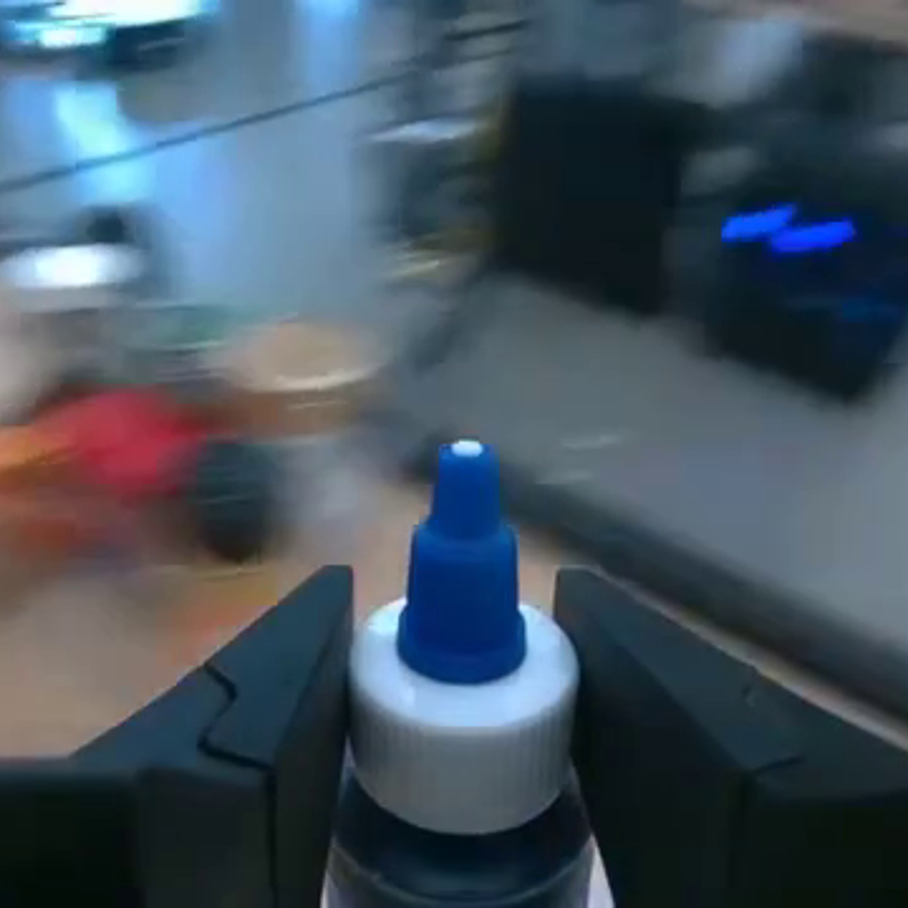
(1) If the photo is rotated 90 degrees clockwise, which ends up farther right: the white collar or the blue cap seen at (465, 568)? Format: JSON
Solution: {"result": "the blue cap"}
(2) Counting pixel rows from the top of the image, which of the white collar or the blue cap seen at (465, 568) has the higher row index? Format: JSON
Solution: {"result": "the white collar"}
